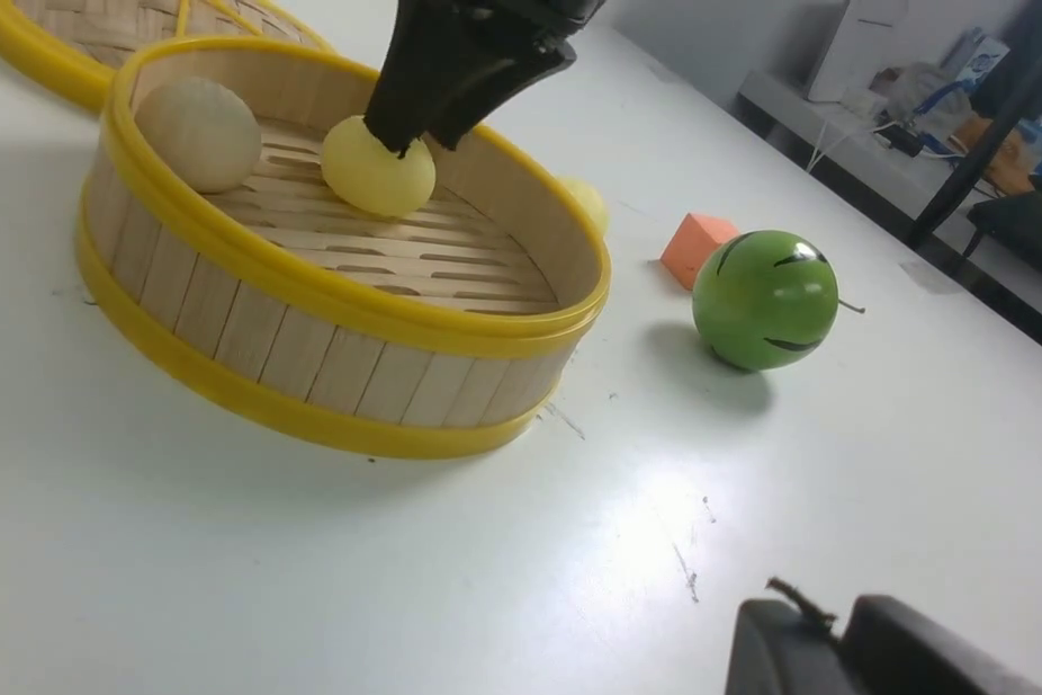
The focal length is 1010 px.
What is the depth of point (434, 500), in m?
0.39
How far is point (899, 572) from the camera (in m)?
0.49
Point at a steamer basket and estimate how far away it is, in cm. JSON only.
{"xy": [380, 333], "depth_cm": 35.5}
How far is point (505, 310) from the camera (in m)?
0.46
